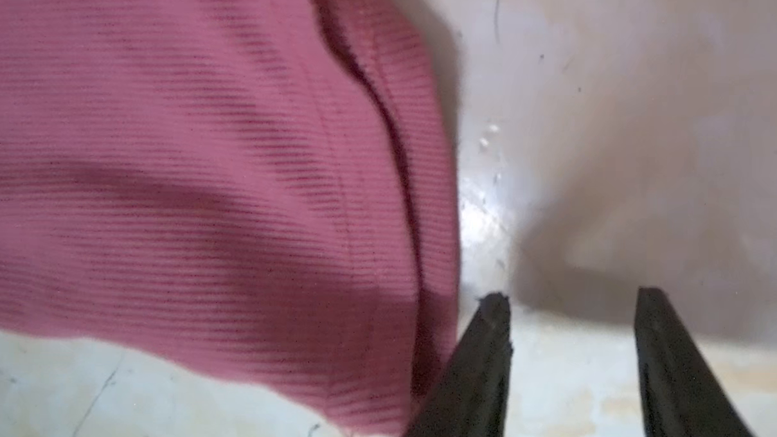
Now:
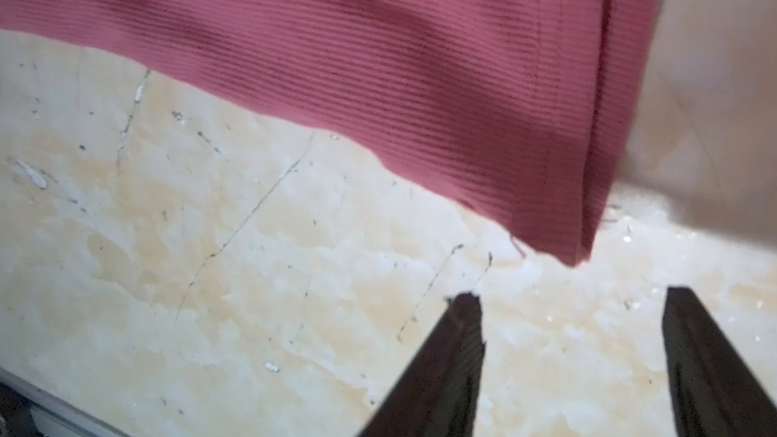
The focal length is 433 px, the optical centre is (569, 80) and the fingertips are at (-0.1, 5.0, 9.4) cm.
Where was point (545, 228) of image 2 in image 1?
[368, 406]
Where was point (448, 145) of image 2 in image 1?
[249, 335]
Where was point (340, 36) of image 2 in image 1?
[120, 234]
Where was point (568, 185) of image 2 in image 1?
[395, 345]
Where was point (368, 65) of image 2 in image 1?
[153, 262]
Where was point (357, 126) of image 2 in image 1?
[141, 336]
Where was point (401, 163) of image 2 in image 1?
[199, 367]
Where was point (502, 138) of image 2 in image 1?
[317, 309]
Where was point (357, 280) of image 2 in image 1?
out of view
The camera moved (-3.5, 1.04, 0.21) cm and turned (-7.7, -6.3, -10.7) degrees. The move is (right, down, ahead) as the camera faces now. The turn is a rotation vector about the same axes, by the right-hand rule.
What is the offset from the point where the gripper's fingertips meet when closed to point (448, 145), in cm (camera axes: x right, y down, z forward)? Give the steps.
Match in image 1: (249, 335)
Lens distortion: small
Without the rotation = (249, 335) rotated by (7.7, 6.3, 10.7) degrees = (301, 197)
Disparity in x = 301 - 448 = -147 px
Pixels from centre = 301 - 569 = -268 px
Depth = (focal length * move right - pixels from centre * move ahead) / disparity = (433 * (-3.5) - (-268) * 0.21) / (-147) = (-1515.5 - (-56.28)) / (-147) = -1459.22 / (-147) = 9.9 cm
Right of the camera = (x - centre x) * depth / focal length = (448 - 569) * 9.9 / 433 = -2.8 cm
Down from the camera = (y - centre y) * depth / focal length = (145 - 80) * 9.9 / 433 = 1.5 cm
From the fingertips = (right, down, depth) - fingertips = (-2.8, 1.5, 9.9) - (-0.1, 5.0, 9.4) = (-2.7, -3.5, 0.5) cm
Is that point where the fingertips would close? no
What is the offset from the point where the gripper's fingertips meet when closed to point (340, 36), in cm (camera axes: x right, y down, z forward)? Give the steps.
Match in image 1: (120, 234)
Lens distortion: small
Without the rotation = (120, 234) rotated by (7.7, 6.3, 10.7) degrees = (205, 89)
Disparity in x = 205 - 340 = -135 px
Pixels from centre = 205 - 569 = -364 px
Depth = (focal length * move right - pixels from centre * move ahead) / disparity = (433 * (-3.5) - (-364) * 0.21) / (-135) = (-1515.5 - (-76.44)) / (-135) = -1439.06 / (-135) = 10.7 cm
Right of the camera = (x - centre x) * depth / focal length = (340 - 569) * 10.7 / 433 = -5.7 cm
Down from the camera = (y - centre y) * depth / focal length = (36 - 80) * 10.7 / 433 = -1.1 cm
From the fingertips = (right, down, depth) - fingertips = (-5.7, -1.1, 10.7) - (-0.1, 5.0, 9.4) = (-5.6, -6.1, 1.3) cm
Is that point where the fingertips would close? no
